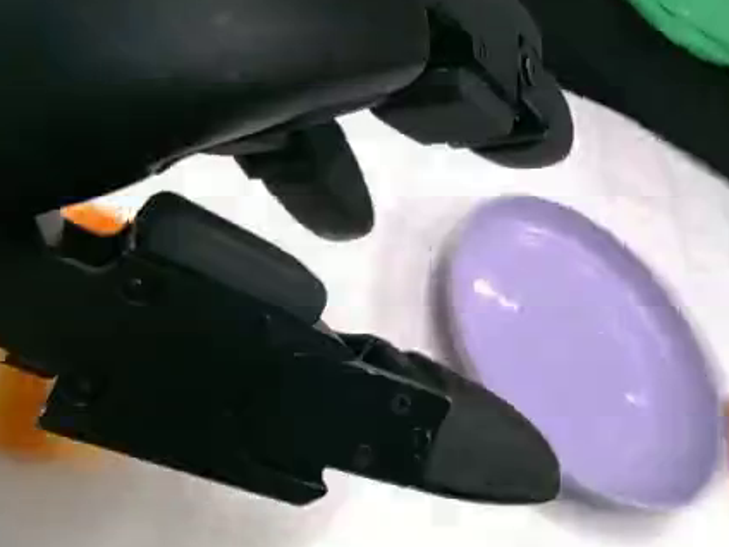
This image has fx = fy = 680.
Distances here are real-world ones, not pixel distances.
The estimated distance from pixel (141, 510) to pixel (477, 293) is 20.3 centimeters.
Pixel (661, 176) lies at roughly 60.3 centimeters from the camera.
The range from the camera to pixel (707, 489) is 34.8 centimeters.
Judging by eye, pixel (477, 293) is 37.3 centimeters from the camera.
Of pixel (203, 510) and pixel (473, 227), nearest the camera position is pixel (203, 510).
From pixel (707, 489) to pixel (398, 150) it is 26.6 centimeters.
